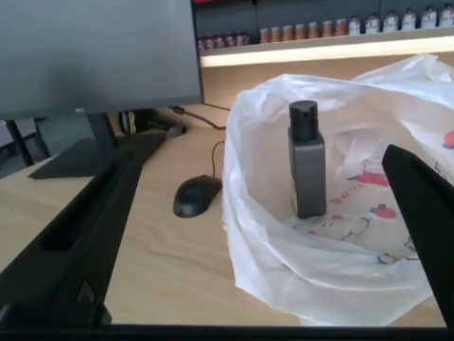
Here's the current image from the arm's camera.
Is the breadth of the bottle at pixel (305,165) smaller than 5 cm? Yep
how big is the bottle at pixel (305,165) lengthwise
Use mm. 138 mm
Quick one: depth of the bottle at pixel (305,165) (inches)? 13.9 in
